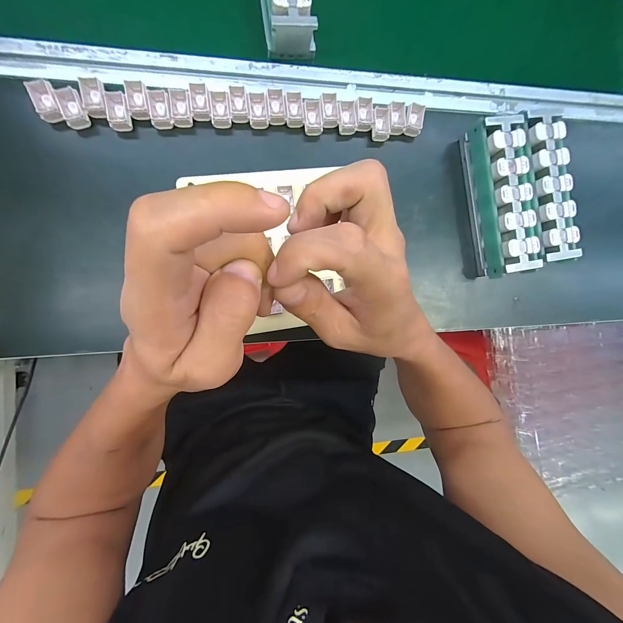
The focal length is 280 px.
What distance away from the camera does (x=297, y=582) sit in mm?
184

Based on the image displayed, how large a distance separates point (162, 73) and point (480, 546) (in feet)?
1.765

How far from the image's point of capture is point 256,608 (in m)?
0.170

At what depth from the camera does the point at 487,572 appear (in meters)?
0.181

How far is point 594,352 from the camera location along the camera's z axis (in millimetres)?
667

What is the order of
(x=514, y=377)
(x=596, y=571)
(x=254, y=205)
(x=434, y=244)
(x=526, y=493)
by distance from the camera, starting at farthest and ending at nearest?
1. (x=514, y=377)
2. (x=434, y=244)
3. (x=526, y=493)
4. (x=596, y=571)
5. (x=254, y=205)

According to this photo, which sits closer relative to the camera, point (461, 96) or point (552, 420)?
point (461, 96)

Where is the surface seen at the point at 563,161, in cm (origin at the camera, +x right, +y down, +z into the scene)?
(31.6, -18.8, 35.6)

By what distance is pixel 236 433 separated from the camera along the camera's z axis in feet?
1.142

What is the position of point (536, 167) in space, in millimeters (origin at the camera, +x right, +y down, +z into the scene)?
(284, -182, 357)

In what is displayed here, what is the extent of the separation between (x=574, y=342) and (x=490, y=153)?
1.779 ft

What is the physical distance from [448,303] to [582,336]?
0.516m

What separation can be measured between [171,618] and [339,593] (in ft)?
0.336

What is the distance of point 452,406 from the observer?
291 millimetres

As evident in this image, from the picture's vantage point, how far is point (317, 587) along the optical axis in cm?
18.1

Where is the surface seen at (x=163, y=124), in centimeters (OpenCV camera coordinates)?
(-16.7, -21.1, 31.9)

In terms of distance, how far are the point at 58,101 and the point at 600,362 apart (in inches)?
42.40

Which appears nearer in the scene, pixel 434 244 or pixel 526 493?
pixel 526 493

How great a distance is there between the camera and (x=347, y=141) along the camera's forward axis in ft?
1.217

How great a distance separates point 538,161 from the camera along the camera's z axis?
35.5cm

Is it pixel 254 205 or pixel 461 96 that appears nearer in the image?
pixel 254 205

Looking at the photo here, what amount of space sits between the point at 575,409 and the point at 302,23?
893 mm

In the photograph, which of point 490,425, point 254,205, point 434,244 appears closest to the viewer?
point 254,205
